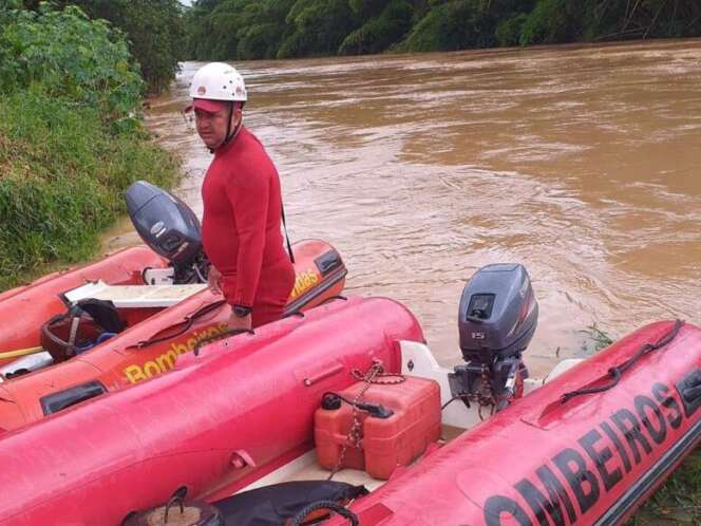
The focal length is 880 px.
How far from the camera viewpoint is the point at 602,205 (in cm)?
721

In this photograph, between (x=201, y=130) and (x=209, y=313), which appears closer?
(x=201, y=130)

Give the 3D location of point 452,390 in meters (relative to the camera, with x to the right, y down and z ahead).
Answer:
(0.38, 0.48, 3.34)

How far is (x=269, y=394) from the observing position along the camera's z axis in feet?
9.67

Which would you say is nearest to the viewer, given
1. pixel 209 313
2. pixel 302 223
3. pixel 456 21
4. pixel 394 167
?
pixel 209 313

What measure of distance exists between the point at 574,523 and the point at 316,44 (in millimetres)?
46009

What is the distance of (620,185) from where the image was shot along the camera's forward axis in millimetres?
7789

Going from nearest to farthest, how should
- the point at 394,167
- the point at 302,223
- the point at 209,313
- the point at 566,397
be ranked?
1. the point at 566,397
2. the point at 209,313
3. the point at 302,223
4. the point at 394,167

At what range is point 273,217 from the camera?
323 cm

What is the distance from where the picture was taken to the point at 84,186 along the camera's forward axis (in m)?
7.34

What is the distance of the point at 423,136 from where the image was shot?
37.3 feet

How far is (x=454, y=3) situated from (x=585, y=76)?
19464 millimetres

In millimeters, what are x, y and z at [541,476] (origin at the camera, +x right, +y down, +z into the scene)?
(534, 600, 2479)

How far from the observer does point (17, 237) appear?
6.24 metres

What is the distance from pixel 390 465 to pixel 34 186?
4.53 m

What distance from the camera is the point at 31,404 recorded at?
3.01m

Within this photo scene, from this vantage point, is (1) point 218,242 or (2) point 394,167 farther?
(2) point 394,167

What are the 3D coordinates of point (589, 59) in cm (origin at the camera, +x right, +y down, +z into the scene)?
(547, -465, 2023)

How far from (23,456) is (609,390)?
1.83 metres

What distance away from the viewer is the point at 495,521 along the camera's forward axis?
2.29m

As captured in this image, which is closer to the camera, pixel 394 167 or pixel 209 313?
pixel 209 313

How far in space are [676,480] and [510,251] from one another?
315cm

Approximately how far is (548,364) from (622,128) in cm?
671
